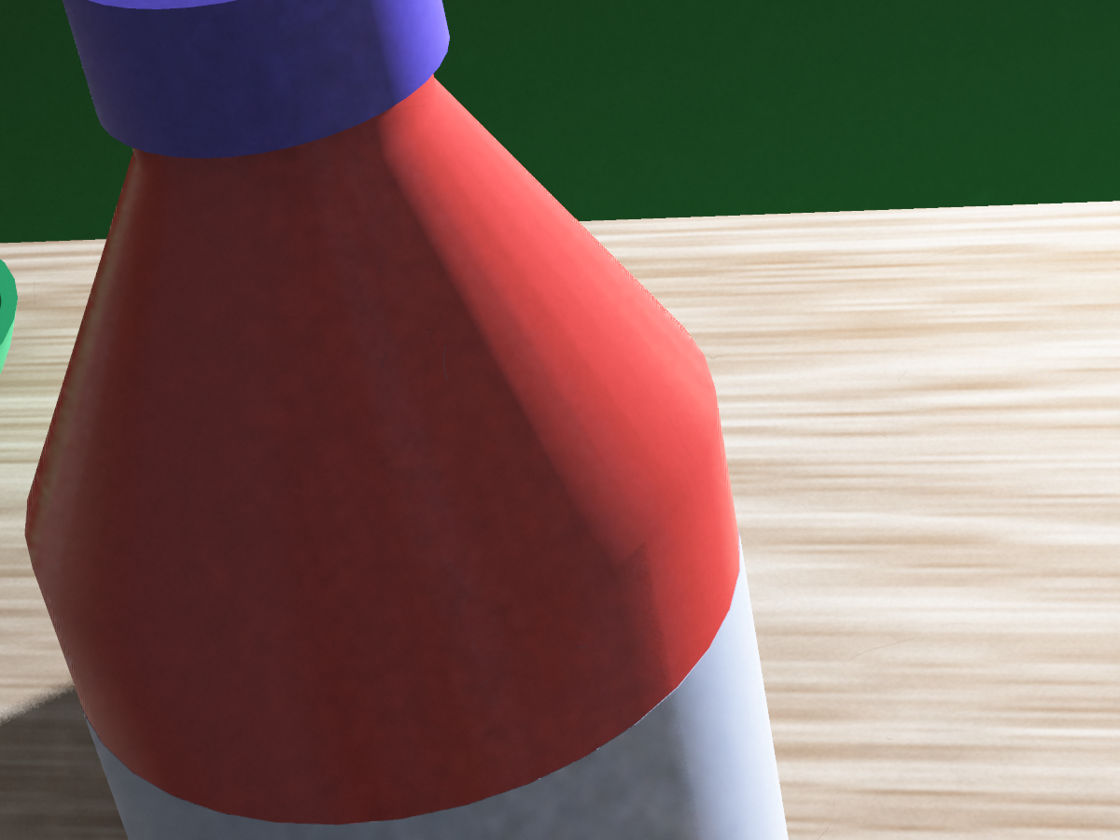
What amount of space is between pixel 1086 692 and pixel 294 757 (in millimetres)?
180

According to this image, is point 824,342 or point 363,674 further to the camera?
point 824,342

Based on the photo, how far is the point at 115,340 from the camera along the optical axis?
215mm

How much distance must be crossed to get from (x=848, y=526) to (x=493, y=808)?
19.6 centimetres

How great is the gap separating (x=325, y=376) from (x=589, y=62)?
9.610ft

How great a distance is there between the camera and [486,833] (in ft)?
0.72

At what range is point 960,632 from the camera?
0.38 m

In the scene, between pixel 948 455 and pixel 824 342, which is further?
pixel 824 342

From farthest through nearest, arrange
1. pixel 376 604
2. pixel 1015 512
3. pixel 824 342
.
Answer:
pixel 824 342 > pixel 1015 512 > pixel 376 604

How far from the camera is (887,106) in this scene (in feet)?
9.47

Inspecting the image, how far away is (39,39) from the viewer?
3431mm

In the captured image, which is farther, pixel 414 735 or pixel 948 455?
pixel 948 455

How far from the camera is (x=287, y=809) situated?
0.22 metres

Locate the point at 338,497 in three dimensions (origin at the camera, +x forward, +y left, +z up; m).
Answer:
(0.207, 0.018, -0.006)

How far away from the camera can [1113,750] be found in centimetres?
35.5

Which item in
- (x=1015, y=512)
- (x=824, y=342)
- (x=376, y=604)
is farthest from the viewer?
(x=824, y=342)

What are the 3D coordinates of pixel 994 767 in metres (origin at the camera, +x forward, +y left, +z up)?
(0.356, -0.060, -0.048)

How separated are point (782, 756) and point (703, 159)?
2.52 metres

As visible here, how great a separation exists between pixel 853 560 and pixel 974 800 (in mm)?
58

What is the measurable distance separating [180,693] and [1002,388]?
24.2 cm

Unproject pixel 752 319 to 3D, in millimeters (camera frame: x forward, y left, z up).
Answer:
(461, -35, 18)

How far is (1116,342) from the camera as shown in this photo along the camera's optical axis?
0.44 meters

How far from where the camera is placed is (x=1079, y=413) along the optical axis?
0.42 meters
